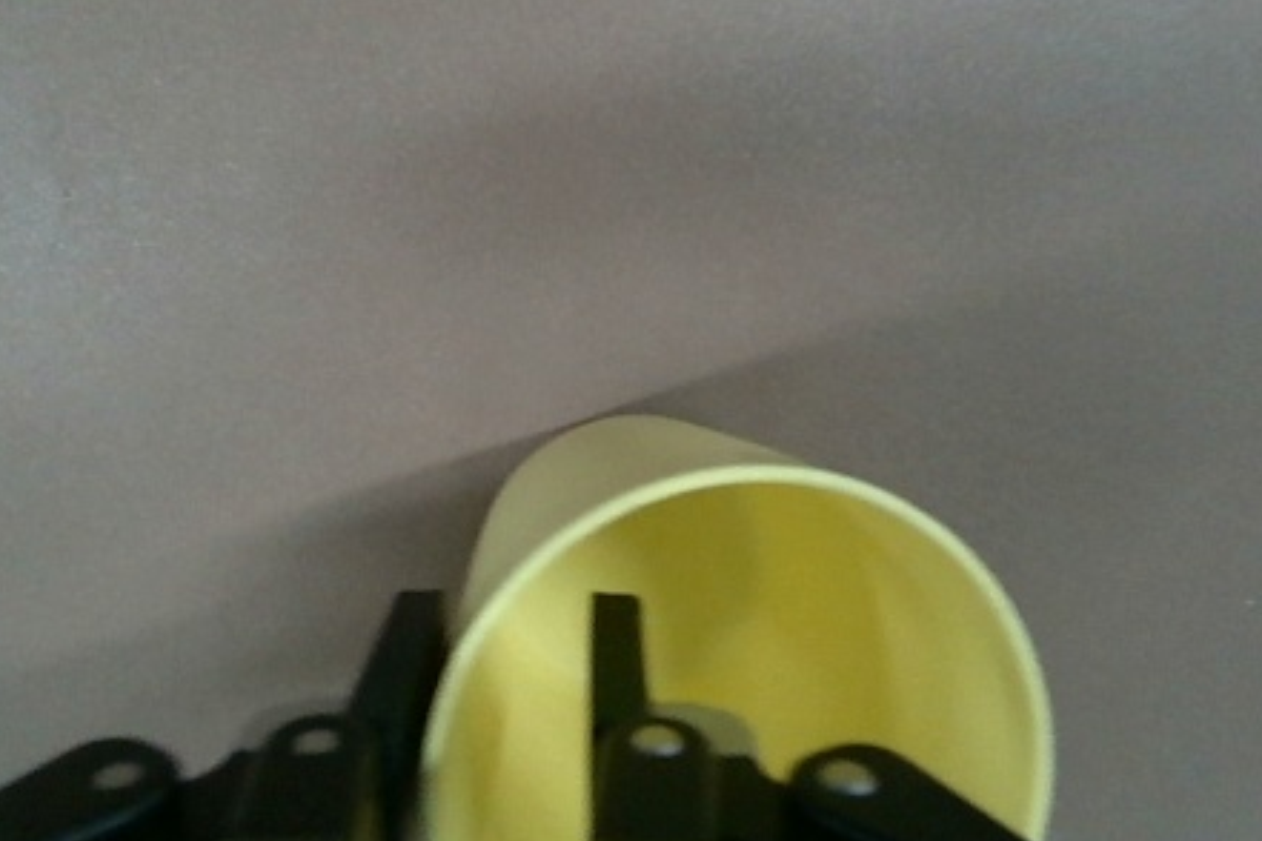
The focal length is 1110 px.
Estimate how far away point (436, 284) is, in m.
0.201
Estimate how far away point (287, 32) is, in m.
0.194
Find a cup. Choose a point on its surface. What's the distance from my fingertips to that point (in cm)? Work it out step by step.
Where the fingertips would meet: pixel (514, 703), depth: about 16.4 cm
Cup: pixel (805, 587), depth: about 18.6 cm
Forward = object depth - fingertip depth = 18.6 - 16.4 = 2.2 cm
Right of the fingertips: about 4.7 cm
Down from the fingertips: about -1.1 cm
Distance = sqrt(forward^2 + right^2 + down^2) = sqrt(2.2^2 + 4.7^2 + (-1.1)^2) = 5.3 cm
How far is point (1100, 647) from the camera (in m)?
0.224
